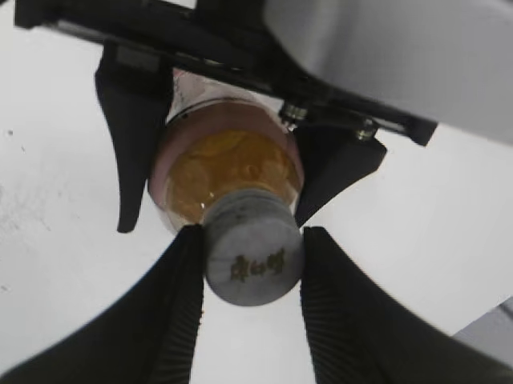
Estimate the sideways and vertical offset of the cap located at (250,259) from the gripper's line of sight.
Answer:
left by 1 millimeter and up by 15 millimeters
Give me the range from the camera to the cap located at (250,259).
Answer:
around 96 millimeters
